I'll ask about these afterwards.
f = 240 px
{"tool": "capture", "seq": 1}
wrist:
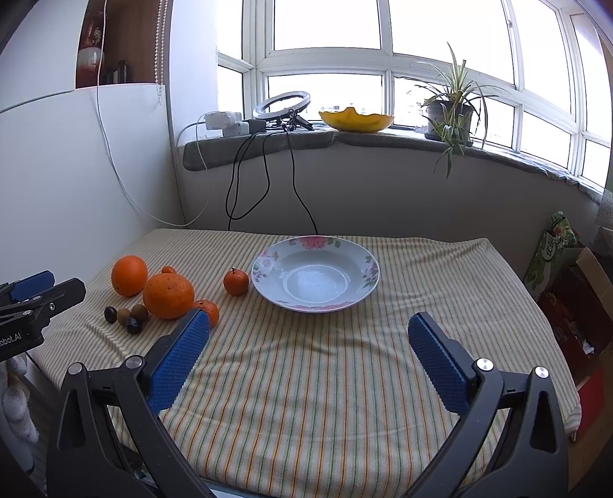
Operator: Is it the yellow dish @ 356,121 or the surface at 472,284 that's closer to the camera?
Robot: the surface at 472,284
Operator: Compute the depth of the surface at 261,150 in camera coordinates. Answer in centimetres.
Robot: 55 cm
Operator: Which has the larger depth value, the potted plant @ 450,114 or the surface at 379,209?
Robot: the surface at 379,209
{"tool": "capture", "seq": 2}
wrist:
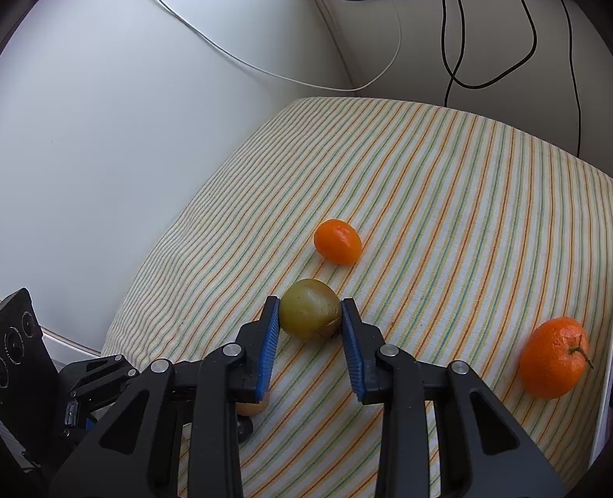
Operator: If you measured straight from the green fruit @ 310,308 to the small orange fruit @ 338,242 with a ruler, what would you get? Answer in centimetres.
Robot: 3 cm
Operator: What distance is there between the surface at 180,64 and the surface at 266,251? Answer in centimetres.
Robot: 23 cm
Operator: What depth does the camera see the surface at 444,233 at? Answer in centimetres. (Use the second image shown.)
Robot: 11 cm
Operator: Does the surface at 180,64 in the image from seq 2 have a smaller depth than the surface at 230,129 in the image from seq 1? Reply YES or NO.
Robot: YES
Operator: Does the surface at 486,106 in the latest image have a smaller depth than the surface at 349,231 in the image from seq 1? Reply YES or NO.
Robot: YES
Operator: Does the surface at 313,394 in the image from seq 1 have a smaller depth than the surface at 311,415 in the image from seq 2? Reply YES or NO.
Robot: NO
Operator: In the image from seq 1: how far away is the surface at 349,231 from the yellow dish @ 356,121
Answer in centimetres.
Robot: 28 cm
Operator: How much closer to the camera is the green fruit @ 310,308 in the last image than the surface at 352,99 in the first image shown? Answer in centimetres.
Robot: 100 cm
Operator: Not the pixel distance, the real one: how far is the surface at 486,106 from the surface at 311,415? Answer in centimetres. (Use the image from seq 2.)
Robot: 37 cm
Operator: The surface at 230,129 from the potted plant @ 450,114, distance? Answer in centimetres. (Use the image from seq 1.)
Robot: 56 cm
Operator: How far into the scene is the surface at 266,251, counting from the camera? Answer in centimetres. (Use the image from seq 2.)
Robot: 15 cm
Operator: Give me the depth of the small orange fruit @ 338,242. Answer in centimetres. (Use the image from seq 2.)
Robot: 12 cm
